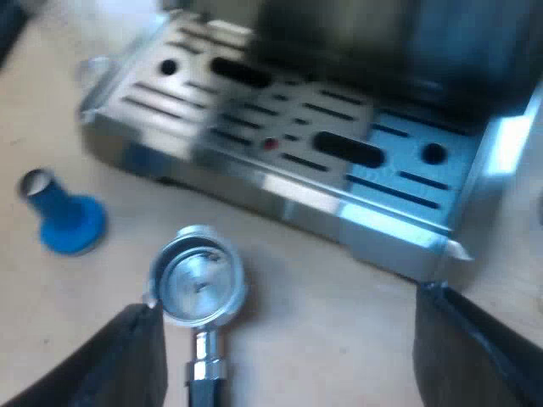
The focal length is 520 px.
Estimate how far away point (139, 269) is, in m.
0.403
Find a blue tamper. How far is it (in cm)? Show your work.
Position in the image: (64, 216)
Edge pixels: (20, 191), (100, 241)
Apparent span = √((100 − 20)² + (241 − 191)²) = 94 px
Real span ≈ 7.2 cm
Depth = focal length × real span / apparent span = 520 × 7.2 / 94 = 39.8 cm
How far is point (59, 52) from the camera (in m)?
0.522
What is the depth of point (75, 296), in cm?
39.7
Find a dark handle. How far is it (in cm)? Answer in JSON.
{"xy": [205, 393], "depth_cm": 32.1}
